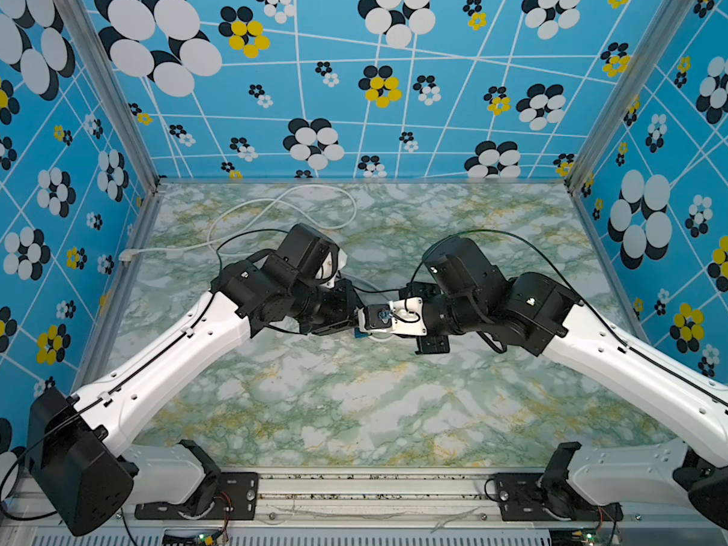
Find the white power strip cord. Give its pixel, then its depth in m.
(125, 256), 1.085 m
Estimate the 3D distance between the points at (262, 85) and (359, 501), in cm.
88.5
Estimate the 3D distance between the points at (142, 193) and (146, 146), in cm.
14.5
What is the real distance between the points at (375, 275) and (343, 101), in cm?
43.1
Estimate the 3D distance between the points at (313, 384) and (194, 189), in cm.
63.0
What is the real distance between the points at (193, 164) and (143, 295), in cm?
39.8
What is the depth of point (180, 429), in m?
0.825
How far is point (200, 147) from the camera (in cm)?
118.2
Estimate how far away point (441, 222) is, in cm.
114.3
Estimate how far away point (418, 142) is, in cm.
118.0
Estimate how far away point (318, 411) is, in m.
0.845
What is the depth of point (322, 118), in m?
1.121
